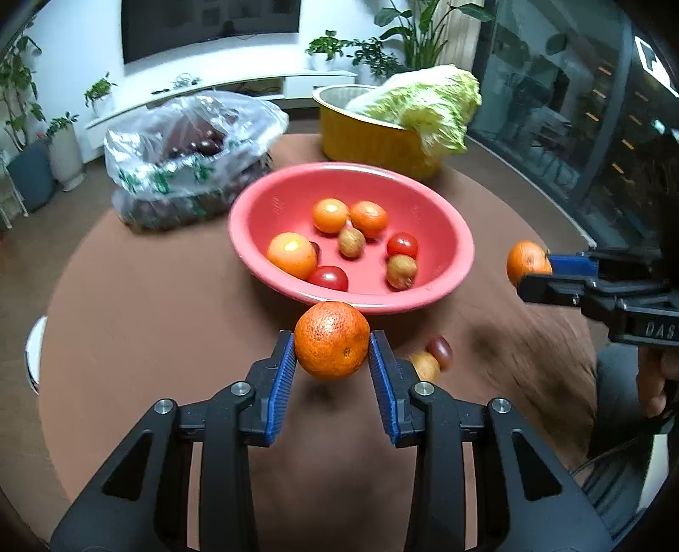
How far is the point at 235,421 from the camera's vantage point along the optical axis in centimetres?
6.3

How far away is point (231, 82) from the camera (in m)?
1.34

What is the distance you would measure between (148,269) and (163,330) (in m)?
0.08

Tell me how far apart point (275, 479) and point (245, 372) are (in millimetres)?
80

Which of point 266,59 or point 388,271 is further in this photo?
point 266,59

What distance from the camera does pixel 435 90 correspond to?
0.23 meters

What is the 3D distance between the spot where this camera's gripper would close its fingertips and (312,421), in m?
0.07

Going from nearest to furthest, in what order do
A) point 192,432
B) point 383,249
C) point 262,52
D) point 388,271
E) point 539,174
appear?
point 192,432
point 388,271
point 383,249
point 262,52
point 539,174

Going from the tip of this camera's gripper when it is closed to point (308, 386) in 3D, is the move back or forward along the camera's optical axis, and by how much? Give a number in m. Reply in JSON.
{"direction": "forward", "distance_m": 0.040}

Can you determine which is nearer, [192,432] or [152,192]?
[192,432]

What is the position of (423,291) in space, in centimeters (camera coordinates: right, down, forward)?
(5.8, 1.2, 16.0)

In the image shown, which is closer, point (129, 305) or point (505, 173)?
point (129, 305)

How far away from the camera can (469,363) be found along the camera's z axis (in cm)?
18.5

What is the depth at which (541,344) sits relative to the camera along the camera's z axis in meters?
0.20

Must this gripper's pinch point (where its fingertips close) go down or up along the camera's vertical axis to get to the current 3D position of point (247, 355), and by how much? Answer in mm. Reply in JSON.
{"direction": "down", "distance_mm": 27}

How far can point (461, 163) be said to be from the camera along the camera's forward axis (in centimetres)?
160.9

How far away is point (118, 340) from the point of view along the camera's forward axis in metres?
0.17

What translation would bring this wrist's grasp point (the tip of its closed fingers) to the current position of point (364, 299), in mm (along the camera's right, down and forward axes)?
(20, -19, 23)

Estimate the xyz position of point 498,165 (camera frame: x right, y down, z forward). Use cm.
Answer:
(139.6, -89.2, 173.5)

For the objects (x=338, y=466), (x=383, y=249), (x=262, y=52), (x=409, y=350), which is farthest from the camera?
(x=262, y=52)

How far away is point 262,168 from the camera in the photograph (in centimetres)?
31.1

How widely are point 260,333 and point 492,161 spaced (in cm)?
234.3

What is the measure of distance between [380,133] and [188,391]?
0.33m

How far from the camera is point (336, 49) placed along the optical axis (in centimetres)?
137.3

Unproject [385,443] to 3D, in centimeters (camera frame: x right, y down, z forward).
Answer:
(3.6, 11.4, 14.6)

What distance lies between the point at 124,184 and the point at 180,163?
0.257 feet

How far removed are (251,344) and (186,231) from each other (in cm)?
16.3
